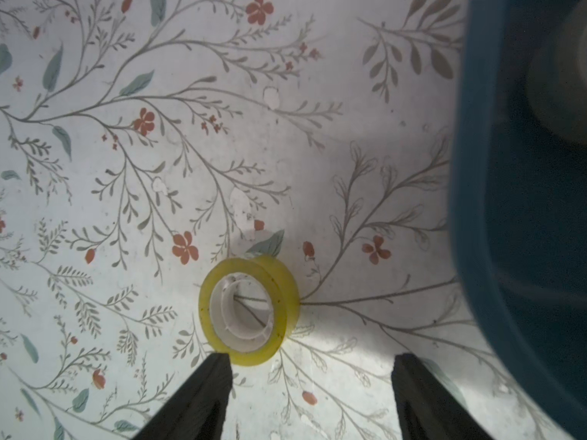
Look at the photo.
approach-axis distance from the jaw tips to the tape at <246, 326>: 3.8 cm.
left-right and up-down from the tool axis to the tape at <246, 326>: Left: 3.6 cm, down: 2.0 cm.
